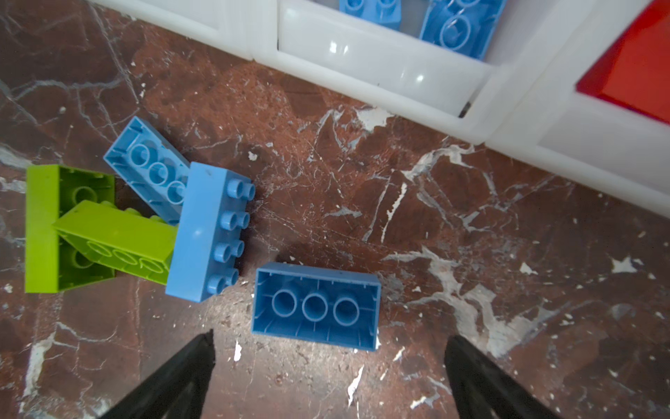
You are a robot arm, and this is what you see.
[request] If the lime green lego near (126, 242) should be pushed away from the blue lego near (315, 304), do the fingers go on its right or left side in the camera image?
[reply] Right
[request] In the horizontal range covered by the blue lego near (315, 304) and the lime green lego near (126, 242), is the blue lego near (315, 304) at the right or left end?
[reply] Right
